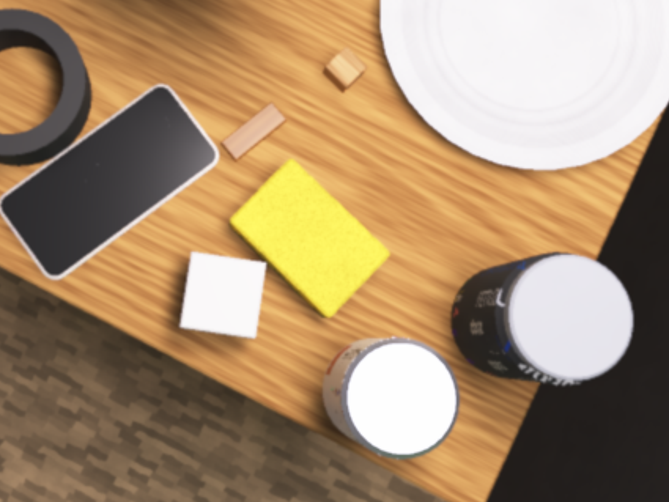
[request] Along the viewing direction, how far away is the plate @ x=534, y=19? Reply in plain English.
[reply] From where the picture was taken, the plate @ x=534, y=19 is about 823 mm away.
[request] From the camera's viewpoint, is the surface at x=280, y=389 closer in than the surface at x=643, y=309? Yes or no?
[reply] yes
[request] Quick one: depth of the surface at x=633, y=208? Reply in plain English.
[reply] The distance from the camera to the surface at x=633, y=208 is 1380 mm.
[request] Work out how far the surface at x=336, y=417 is from the camera's viewpoint. Reply in plain English.
[reply] The depth at the surface at x=336, y=417 is 729 mm.
[request] depth of the surface at x=57, y=112
Reply in plain English.
[reply] From the lens, the surface at x=57, y=112 is about 727 mm away.
[request] How far into the scene is the surface at x=427, y=63, counting from the camera? Reply in plain English.
[reply] From where the picture was taken, the surface at x=427, y=63 is about 802 mm away.
[request] Next, the distance between the surface at x=57, y=112 and the plate @ x=534, y=19. Reply in plain English.
[reply] Measured point to point, the surface at x=57, y=112 and the plate @ x=534, y=19 are 366 mm apart.
